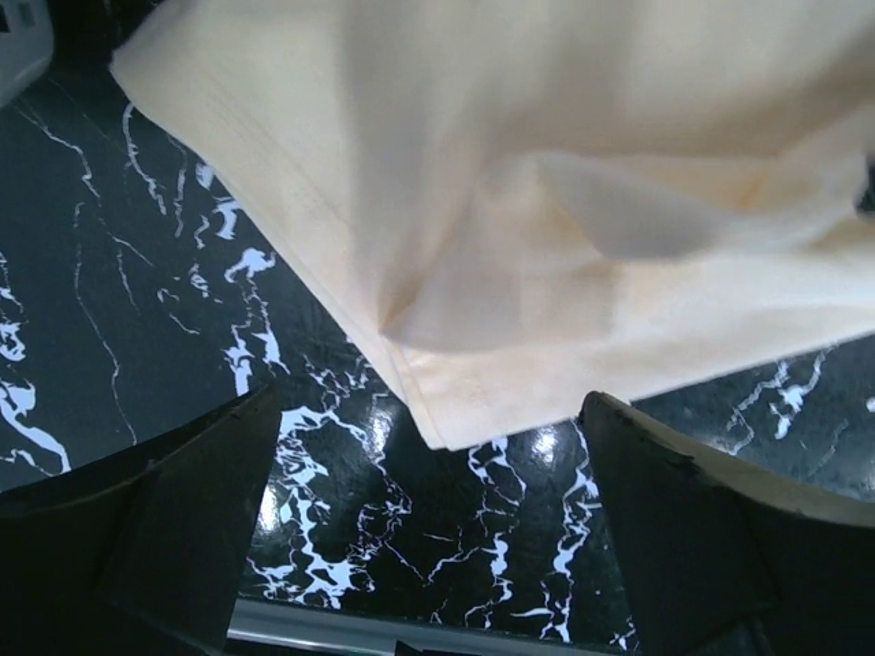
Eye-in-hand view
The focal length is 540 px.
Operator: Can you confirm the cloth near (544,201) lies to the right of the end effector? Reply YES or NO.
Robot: YES
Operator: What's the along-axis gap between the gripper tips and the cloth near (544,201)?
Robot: Moving straight along its axis, the tool tip reaches the level of the cloth near (544,201) after 0.068 m.
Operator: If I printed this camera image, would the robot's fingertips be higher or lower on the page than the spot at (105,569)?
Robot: In the camera image, the robot's fingertips appear higher than the spot at (105,569).
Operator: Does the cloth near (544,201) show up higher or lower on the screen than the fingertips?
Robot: In the picture, the cloth near (544,201) appears higher than the fingertips.
